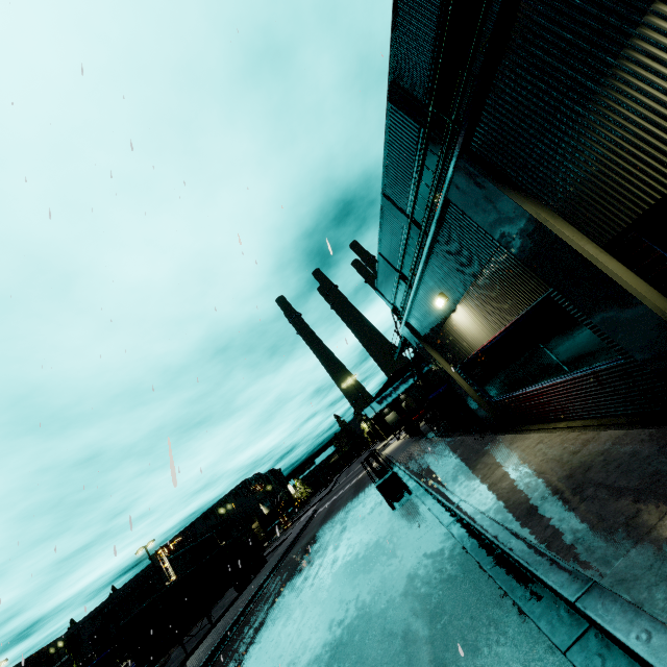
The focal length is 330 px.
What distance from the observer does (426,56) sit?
1426 cm

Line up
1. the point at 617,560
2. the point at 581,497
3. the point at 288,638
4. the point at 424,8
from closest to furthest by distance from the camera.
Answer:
1. the point at 617,560
2. the point at 581,497
3. the point at 288,638
4. the point at 424,8

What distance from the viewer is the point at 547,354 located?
7191 millimetres

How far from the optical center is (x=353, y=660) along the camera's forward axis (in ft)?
20.0

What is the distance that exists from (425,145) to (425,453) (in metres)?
16.0

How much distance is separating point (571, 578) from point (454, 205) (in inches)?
229

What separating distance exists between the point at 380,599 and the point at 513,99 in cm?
952

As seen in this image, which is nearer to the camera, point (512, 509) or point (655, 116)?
point (655, 116)

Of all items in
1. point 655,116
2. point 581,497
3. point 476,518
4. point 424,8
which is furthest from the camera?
point 424,8

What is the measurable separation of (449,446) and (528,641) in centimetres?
1185

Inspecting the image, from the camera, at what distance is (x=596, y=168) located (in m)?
3.90

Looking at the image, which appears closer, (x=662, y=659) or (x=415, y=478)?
(x=662, y=659)

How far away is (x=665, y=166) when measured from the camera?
336 cm

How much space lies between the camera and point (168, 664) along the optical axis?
75.0 feet

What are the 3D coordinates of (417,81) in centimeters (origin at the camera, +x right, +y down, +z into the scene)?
(390, -1170, 1550)

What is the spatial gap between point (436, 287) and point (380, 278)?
2773 cm

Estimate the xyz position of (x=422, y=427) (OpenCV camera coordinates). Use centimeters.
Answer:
(938, 992, 3509)

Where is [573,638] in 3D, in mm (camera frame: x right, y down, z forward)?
(2400, 3046, 3332)

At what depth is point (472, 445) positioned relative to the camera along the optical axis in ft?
40.0

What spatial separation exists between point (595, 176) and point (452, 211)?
2720 mm

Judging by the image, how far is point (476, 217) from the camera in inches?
226

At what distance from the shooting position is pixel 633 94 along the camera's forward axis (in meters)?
3.21

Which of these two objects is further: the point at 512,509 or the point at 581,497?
the point at 512,509
